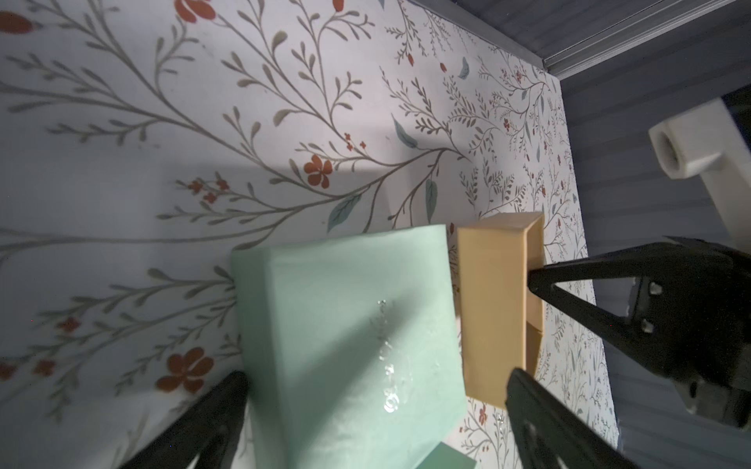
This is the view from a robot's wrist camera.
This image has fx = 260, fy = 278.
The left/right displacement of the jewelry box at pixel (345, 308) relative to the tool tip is 10 mm to the left.
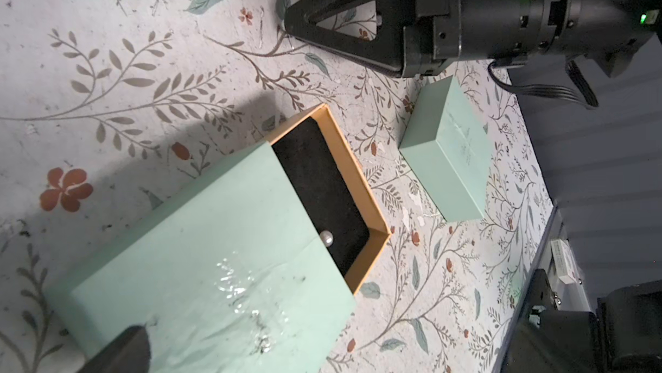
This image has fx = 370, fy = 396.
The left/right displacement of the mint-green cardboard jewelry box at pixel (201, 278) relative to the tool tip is 45 mm to the left.
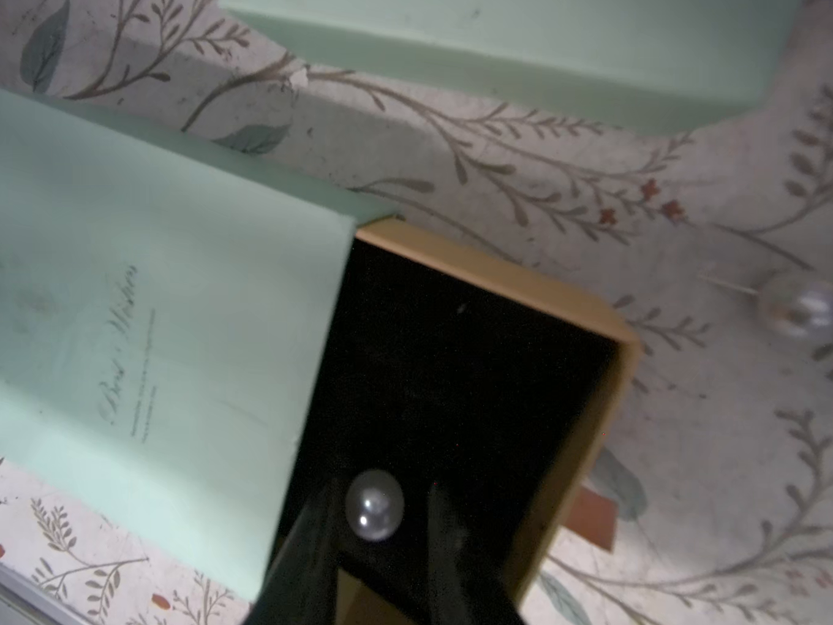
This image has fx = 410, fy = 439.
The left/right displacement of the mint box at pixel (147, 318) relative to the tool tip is 56 mm to the left.
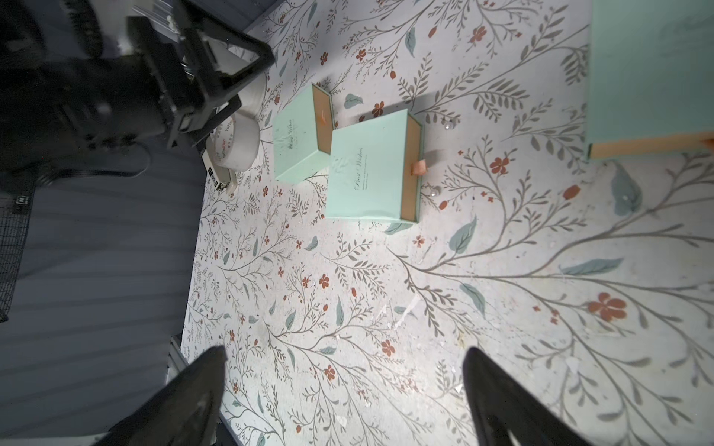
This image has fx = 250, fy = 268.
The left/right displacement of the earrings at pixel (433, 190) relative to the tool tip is 77 mm to the right.
